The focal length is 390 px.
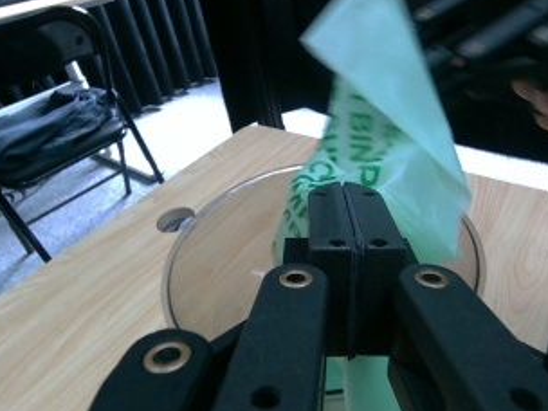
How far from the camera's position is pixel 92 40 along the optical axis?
3.537ft

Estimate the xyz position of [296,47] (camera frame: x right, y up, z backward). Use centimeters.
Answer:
(9.0, 61.3, -151.4)

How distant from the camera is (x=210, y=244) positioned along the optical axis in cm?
24.9

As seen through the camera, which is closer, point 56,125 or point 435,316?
point 435,316

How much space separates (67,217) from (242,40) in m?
0.99

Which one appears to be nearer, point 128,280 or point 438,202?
point 438,202

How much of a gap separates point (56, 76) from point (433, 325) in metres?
2.13

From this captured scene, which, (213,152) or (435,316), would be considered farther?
(213,152)

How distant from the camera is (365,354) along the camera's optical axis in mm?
84

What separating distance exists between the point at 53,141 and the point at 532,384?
126.8cm

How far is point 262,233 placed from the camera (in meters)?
0.28

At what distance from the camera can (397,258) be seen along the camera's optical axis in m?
0.08

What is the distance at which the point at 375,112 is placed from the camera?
135 millimetres

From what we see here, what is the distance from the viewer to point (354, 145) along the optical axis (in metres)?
0.14

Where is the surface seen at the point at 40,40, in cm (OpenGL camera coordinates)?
(-56.6, 40.2, -99.3)

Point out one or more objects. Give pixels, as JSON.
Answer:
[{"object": "green film", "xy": [384, 123]}]

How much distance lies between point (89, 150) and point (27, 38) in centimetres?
31.9

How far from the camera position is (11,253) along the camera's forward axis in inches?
60.07
